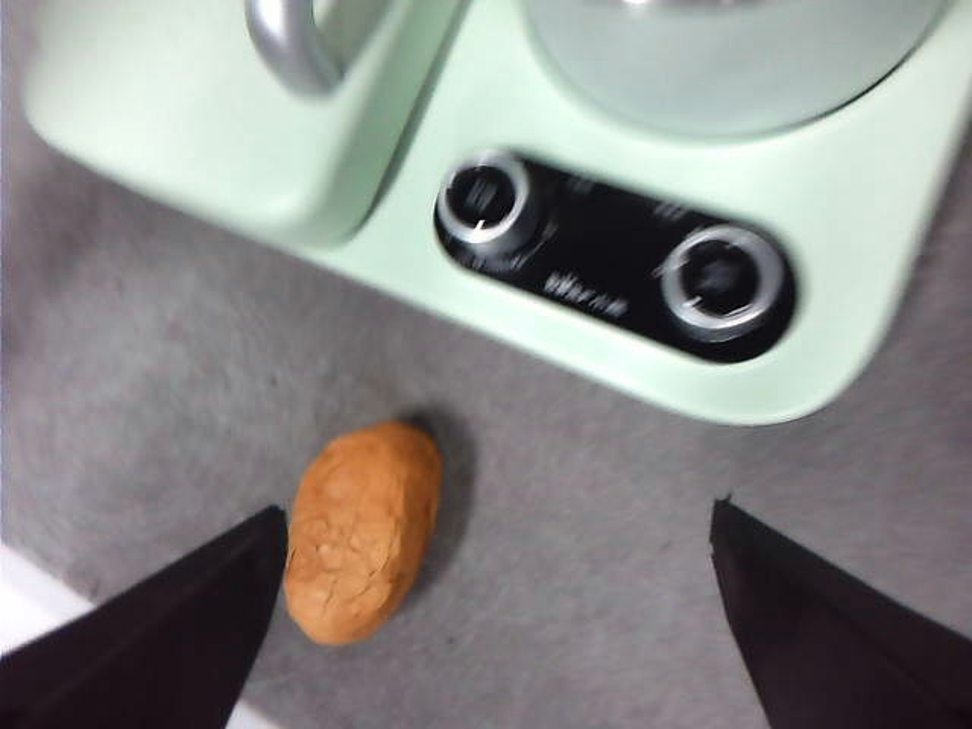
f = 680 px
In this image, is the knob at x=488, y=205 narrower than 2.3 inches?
yes
